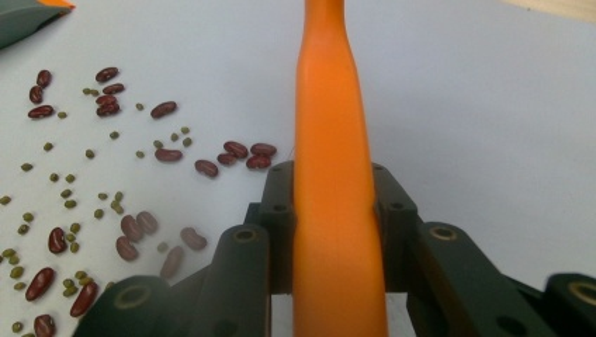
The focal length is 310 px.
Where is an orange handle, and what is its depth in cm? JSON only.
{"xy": [338, 291], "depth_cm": 7.1}
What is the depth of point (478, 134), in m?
0.181
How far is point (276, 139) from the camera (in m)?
0.188
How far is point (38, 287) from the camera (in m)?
0.151
